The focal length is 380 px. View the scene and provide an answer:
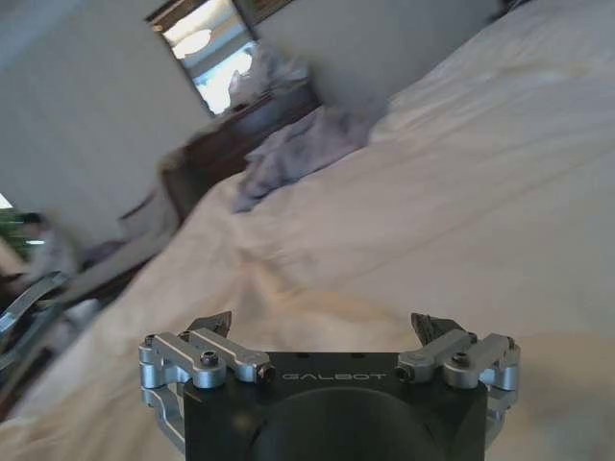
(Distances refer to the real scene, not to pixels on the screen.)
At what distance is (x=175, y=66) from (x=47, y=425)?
10.515ft

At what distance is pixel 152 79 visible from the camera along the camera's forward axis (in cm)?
318.5

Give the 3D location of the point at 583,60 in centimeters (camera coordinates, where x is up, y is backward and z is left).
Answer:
(25.9, -55.9, -42.0)

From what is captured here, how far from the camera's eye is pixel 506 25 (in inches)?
39.54

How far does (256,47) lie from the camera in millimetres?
2792

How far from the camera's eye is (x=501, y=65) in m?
0.841

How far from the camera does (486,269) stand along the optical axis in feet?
1.051

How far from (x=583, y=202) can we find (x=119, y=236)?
13.228ft

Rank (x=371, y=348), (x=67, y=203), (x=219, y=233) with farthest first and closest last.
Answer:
(x=67, y=203) > (x=219, y=233) > (x=371, y=348)

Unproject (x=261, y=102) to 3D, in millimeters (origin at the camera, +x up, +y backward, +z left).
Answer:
(982, -2801, 306)

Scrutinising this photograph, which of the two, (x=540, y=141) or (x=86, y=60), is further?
(x=86, y=60)

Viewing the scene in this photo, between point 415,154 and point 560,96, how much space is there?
218 mm

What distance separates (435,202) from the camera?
1.548 ft

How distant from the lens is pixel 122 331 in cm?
67.1

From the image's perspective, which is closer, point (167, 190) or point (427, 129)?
point (427, 129)

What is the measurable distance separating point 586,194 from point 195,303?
1.595ft

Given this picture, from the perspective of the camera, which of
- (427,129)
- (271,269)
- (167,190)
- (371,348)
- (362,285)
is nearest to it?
(371,348)

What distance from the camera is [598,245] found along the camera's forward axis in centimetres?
27.4

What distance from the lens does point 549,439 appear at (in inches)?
6.69

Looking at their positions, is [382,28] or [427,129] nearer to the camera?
[427,129]

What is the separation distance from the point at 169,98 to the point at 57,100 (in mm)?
1019

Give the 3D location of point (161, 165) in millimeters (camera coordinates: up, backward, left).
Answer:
(505, -2779, 1043)

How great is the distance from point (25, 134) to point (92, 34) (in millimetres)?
1159
